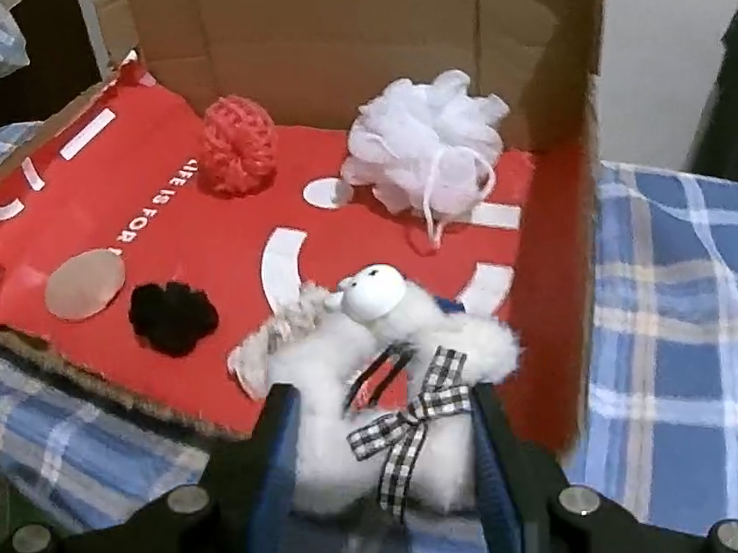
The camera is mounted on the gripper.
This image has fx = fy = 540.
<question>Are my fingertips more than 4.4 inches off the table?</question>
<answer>no</answer>
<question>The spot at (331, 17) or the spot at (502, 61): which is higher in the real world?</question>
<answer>the spot at (331, 17)</answer>
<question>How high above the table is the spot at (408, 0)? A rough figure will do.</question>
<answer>around 4 inches</answer>
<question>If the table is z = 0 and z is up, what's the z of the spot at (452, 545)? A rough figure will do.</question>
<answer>around 0 inches</answer>
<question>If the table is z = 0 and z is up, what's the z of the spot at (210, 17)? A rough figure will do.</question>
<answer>around 4 inches</answer>
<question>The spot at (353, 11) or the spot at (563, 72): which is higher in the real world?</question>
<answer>the spot at (353, 11)</answer>
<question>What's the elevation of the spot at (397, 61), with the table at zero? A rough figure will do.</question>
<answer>around 2 inches</answer>
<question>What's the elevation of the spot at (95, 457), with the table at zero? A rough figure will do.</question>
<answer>around 0 inches</answer>
